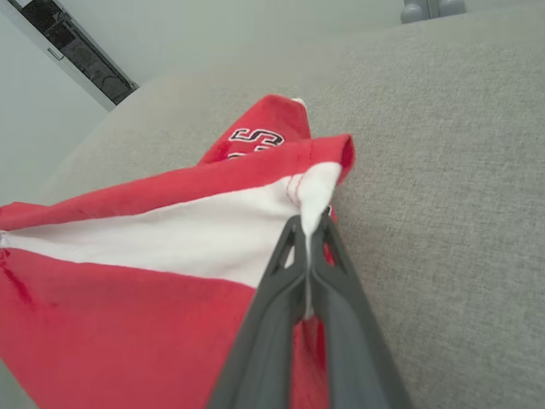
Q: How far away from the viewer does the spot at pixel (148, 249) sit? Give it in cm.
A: 19.9 cm
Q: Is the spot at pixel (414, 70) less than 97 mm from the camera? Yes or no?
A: no
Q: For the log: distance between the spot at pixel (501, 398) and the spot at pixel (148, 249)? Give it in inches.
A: 7.1 in
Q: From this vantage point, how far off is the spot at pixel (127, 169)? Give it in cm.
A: 38.0 cm
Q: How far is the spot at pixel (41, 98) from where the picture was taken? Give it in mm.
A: 898 mm
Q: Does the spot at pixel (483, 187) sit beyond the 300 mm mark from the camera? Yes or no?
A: no
